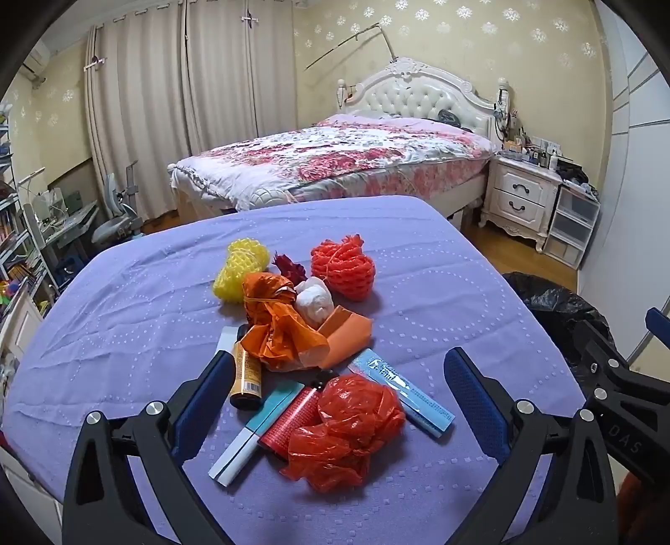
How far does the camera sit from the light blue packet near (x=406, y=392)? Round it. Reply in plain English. The light blue packet near (x=406, y=392) appears at a camera distance of 16 cm.
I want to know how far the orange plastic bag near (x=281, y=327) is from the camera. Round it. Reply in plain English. The estimated depth of the orange plastic bag near (x=281, y=327) from the camera is 17 cm.
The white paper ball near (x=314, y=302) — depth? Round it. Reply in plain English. The distance between the lens and the white paper ball near (x=314, y=302) is 19 cm.
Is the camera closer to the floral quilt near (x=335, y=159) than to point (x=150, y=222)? Yep.
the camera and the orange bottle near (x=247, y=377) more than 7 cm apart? Yep.
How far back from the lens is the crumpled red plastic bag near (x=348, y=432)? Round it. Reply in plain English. Looking through the camera, the crumpled red plastic bag near (x=348, y=432) is about 12 cm away.
